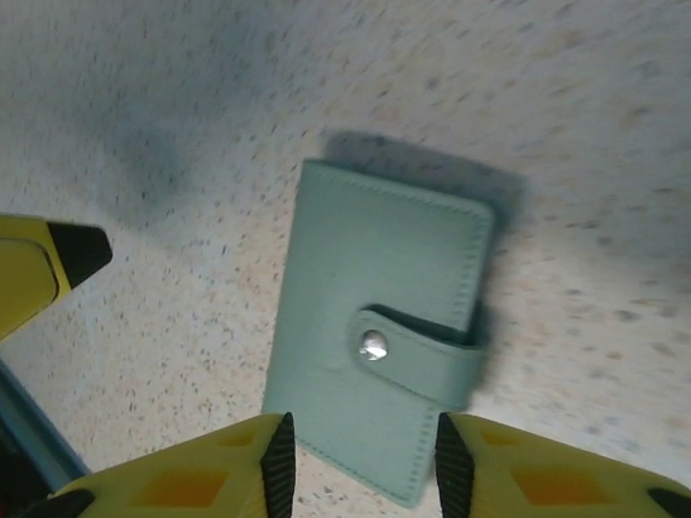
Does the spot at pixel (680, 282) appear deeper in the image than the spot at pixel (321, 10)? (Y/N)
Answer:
N.
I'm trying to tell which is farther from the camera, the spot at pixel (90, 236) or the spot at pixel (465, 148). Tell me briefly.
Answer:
Looks like the spot at pixel (90, 236).
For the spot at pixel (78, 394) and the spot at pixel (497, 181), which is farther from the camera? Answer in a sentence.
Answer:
The spot at pixel (78, 394) lies farther out.
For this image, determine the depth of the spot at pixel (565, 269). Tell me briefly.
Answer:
Looks like 141 mm.
